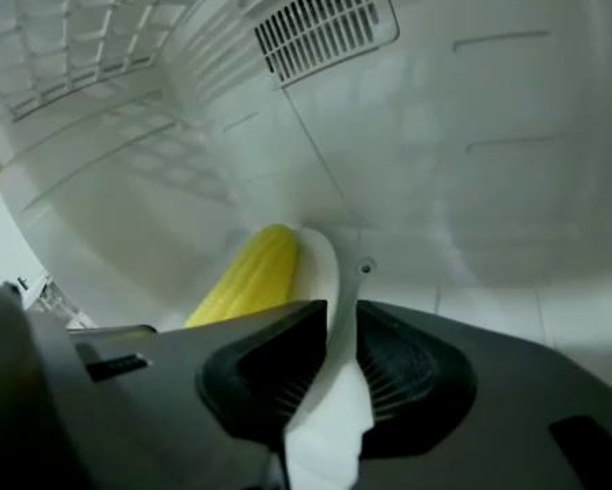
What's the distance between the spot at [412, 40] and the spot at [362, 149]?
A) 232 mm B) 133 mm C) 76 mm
C
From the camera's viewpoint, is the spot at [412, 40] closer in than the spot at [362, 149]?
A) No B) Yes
B
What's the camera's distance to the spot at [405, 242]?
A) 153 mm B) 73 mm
A
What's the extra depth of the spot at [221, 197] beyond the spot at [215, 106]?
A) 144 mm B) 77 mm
B
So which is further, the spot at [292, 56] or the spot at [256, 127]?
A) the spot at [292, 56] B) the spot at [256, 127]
B
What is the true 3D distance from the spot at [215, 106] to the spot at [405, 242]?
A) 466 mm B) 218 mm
B
